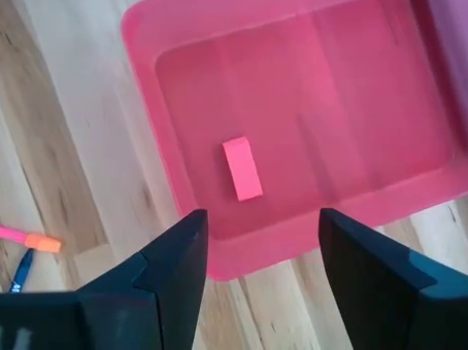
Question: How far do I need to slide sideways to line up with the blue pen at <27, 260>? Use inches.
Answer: From here, 6.9 inches left.

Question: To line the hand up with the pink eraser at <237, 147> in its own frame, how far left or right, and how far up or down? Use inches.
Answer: It's 0.4 inches left and 1.1 inches down.

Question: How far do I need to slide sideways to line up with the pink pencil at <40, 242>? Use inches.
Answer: From here, 6.5 inches left.

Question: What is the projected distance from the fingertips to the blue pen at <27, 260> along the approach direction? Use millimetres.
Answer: 121 millimetres or so.

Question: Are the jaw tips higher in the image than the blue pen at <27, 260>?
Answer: Yes.

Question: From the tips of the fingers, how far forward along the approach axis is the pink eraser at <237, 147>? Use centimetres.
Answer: Something like 16.7 centimetres.

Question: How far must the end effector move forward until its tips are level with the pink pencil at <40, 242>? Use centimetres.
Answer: 12.5 centimetres or so.

